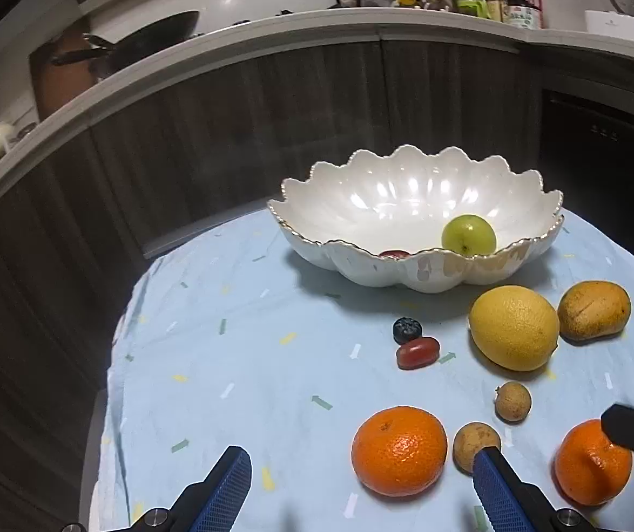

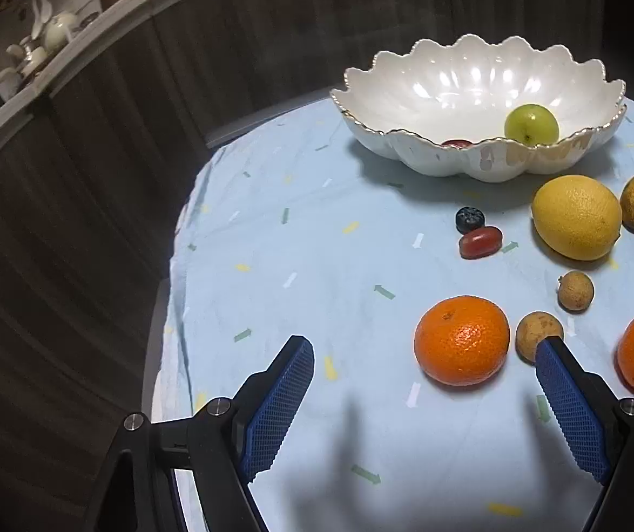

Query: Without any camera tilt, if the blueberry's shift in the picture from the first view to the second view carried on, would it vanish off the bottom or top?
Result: top
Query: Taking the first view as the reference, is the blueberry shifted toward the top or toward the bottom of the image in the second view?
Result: toward the top
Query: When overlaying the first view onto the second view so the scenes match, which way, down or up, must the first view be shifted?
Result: up
